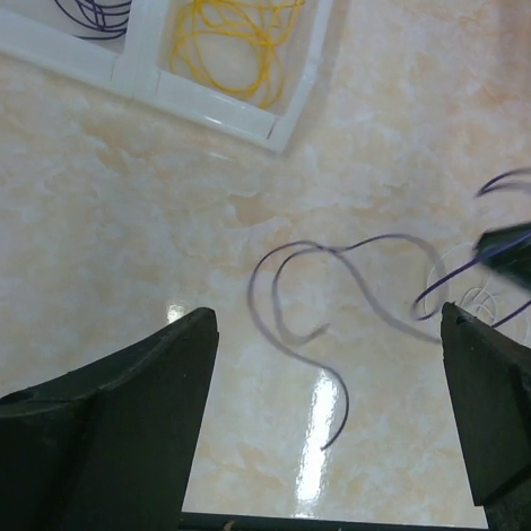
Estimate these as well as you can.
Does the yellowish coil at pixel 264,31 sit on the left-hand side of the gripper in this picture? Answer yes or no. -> yes
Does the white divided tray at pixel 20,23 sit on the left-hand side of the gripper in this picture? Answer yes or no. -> yes
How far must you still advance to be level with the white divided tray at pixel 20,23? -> About 0.224 m, forward only.
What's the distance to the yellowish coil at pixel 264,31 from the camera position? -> Depth: 0.395 m.
